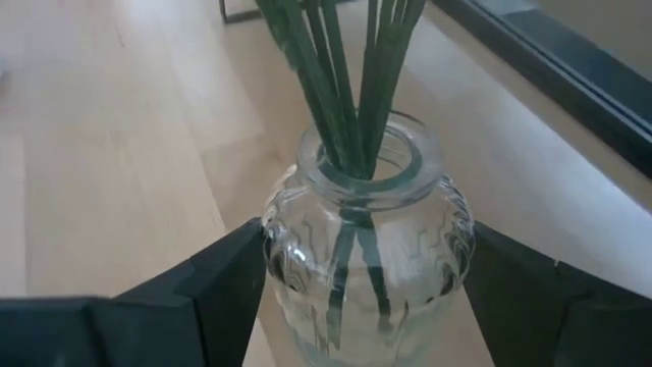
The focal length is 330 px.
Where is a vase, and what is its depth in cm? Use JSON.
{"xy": [370, 244], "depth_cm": 8.4}
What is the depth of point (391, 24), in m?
0.074
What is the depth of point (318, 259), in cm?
8.5
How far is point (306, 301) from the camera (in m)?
0.089
